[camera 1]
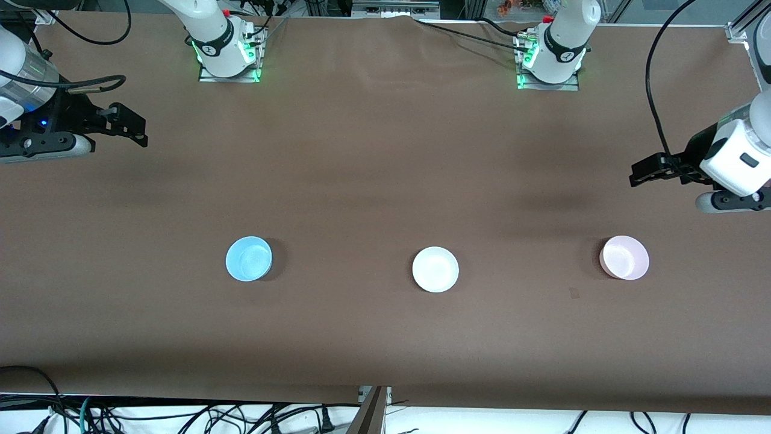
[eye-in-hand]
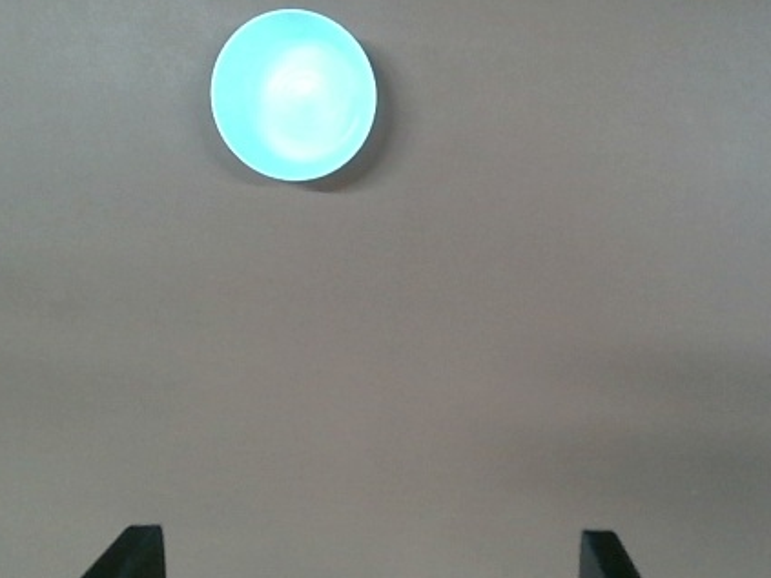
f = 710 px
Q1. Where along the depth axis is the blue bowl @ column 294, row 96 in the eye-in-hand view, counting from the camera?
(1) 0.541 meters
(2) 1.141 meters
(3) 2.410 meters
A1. 1

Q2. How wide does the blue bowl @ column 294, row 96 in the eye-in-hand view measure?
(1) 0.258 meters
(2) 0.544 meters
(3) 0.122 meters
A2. 3

